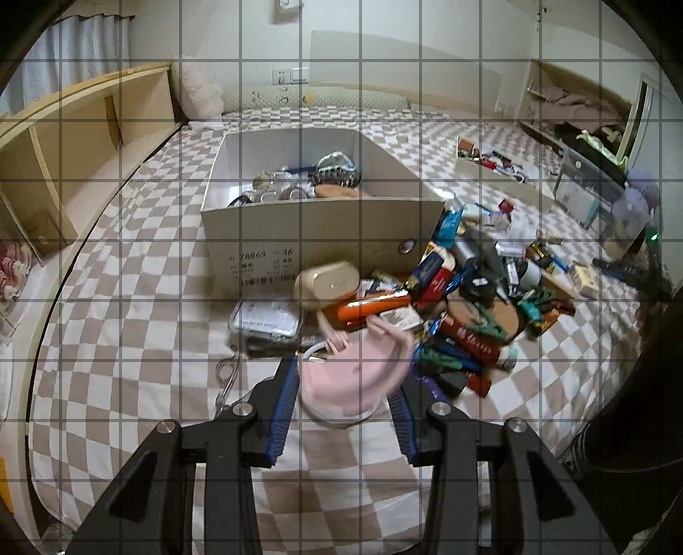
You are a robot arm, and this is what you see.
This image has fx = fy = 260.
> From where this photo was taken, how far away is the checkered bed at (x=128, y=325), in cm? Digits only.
23.2
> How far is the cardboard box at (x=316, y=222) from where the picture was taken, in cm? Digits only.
24.8
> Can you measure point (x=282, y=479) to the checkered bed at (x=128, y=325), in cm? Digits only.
23.8
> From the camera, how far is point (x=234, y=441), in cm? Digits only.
6.4
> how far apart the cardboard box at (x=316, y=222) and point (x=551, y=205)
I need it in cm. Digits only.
69.7
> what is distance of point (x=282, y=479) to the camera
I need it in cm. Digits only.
16.4
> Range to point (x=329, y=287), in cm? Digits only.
25.6
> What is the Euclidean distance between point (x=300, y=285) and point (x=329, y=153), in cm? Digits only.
36.0
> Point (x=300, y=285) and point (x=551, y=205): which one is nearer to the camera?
point (x=300, y=285)
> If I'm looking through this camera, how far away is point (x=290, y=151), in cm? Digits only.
45.8
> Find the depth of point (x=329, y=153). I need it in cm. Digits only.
48.1
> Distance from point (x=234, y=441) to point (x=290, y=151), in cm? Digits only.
51.3
